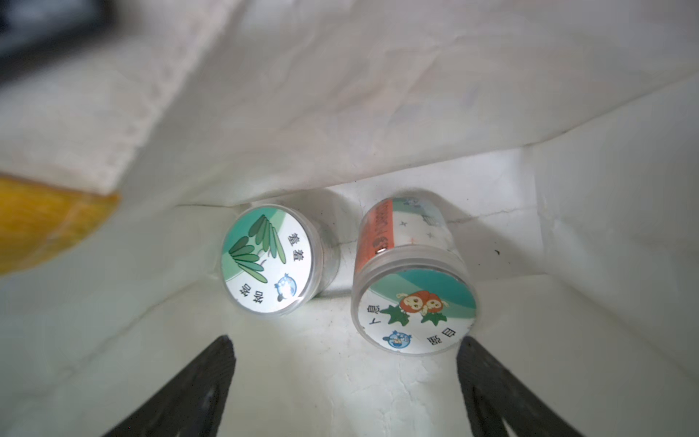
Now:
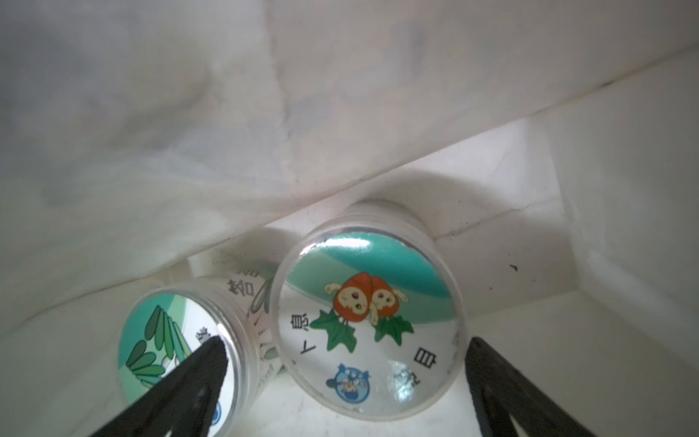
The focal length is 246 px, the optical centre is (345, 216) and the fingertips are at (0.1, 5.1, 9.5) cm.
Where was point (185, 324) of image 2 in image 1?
[281, 229]
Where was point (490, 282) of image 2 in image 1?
[480, 260]
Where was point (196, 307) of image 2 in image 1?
[292, 219]
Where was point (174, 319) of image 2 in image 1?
[274, 225]
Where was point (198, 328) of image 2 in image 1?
[290, 233]
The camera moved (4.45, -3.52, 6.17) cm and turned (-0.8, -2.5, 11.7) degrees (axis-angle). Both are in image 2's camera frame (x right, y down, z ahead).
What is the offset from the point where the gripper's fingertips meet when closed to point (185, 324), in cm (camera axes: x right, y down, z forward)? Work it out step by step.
Same point in image 1: (281, 229)
Lens distortion: small
Without the rotation = (281, 229) rotated by (0.8, 2.5, -11.7) degrees = (296, 237)
Disparity in x = 296 - 185 = 111 px
Pixels from centre = 296 - 345 = -49 px
Depth = (focal length · move right - pixels from centre · move ahead) / disparity = (246 · 4.45 - (-49) · 6.17) / 111 = (1094.7 - (-302.33)) / 111 = 1397.03 / 111 = 12.6 cm
Right of the camera ≈ -8.3 cm
Down from the camera ≈ 5.1 cm
Offset = (right, down, depth) - fingertips = (-8.3, 5.1, 12.6) - (0.1, 5.1, 9.5) = (-8.4, 0.0, 3.1) cm
Between the fingers? no
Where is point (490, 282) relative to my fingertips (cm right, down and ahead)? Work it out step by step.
Same point in image 1: (480, 260)
Lens distortion: small
Without the rotation = (480, 260) rotated by (0.8, 2.5, -11.7) degrees = (500, 228)
Disparity in y = 228 - 282 = -54 px
Pixels from centre = 228 - 216 = 12 px
Depth = (focal length · move down - pixels from centre · move ahead) / disparity = (246 · (-3.52) - 12 · 6.17) / (-54) = (-865.92 - 74.04) / (-54) = -939.96 / (-54) = 17.4 cm
Right of the camera ≈ 10.3 cm
Down from the camera ≈ 4.3 cm
Offset = (right, down, depth) - fingertips = (10.3, 4.3, 17.4) - (0.1, 5.1, 9.5) = (10.2, -0.8, 7.9) cm
Between the fingers? no
